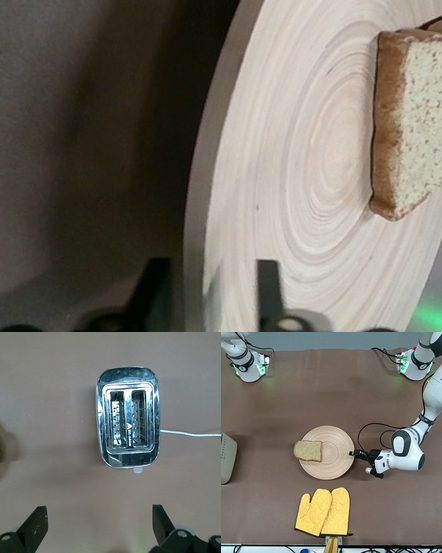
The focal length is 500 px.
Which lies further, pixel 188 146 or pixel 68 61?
pixel 188 146

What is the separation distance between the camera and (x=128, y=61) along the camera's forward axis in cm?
16.0

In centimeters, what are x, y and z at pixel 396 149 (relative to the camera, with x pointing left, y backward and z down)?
(-10.0, -27.9, -0.9)

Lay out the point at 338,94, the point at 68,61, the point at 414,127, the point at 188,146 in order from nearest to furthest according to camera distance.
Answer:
the point at 68,61 < the point at 188,146 < the point at 338,94 < the point at 414,127

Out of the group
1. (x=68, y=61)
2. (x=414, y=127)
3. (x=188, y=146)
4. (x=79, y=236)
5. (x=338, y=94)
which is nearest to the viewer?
(x=68, y=61)

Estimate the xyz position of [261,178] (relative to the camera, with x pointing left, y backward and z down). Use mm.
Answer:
(-17, -204, 5)

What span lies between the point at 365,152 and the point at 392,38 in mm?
69

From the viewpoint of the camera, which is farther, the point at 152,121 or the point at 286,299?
the point at 286,299

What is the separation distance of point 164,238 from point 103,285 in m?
0.029

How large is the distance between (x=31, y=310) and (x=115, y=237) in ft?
0.113

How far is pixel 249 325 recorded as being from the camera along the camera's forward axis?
0.202 m

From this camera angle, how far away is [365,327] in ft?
1.074

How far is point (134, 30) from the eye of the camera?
159 mm

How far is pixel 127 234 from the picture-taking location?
181 mm

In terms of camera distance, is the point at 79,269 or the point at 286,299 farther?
the point at 286,299

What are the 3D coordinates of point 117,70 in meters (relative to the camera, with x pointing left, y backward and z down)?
(0.033, -0.158, -0.031)

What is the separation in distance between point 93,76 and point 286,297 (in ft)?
0.505

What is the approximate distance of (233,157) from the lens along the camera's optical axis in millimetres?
147

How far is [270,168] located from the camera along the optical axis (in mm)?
210

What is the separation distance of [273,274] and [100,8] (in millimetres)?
95

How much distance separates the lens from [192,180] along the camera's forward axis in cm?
13.9

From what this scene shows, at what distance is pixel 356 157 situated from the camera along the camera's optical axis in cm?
28.1

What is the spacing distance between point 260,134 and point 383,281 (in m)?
0.192
